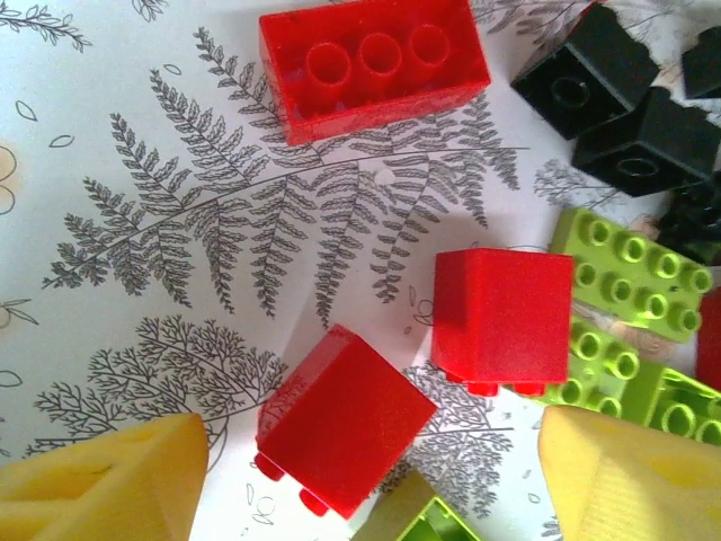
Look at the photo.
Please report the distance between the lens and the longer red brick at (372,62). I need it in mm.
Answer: about 132 mm
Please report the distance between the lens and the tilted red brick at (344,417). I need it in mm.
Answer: about 108 mm
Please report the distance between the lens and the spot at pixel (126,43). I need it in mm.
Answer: about 132 mm
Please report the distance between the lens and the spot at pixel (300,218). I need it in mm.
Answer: about 143 mm
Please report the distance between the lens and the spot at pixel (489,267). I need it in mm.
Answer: about 124 mm
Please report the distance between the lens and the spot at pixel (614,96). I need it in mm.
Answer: about 136 mm
